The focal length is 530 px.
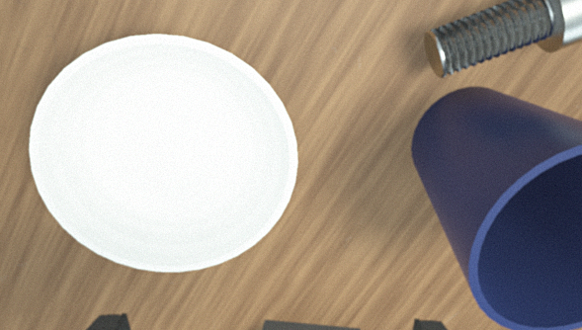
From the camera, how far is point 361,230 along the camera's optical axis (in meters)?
0.261

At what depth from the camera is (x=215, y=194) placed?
0.775 ft

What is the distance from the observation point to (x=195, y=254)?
23.1 centimetres

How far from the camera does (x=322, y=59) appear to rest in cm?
22.2

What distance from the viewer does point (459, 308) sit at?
29.2 centimetres

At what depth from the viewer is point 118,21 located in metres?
0.205

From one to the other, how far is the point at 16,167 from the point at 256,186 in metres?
0.101

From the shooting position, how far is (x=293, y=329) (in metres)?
0.275

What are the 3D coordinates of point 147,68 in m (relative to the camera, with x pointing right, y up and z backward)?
(-0.055, 0.037, -0.206)

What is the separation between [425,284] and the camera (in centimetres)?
28.1

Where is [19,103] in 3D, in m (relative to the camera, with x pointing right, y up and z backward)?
(-0.108, 0.024, -0.214)

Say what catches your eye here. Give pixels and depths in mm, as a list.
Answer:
- cup (556, 219): 215 mm
- bowl (163, 153): 226 mm
- bolt (520, 22): 201 mm

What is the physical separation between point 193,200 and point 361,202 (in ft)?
0.260
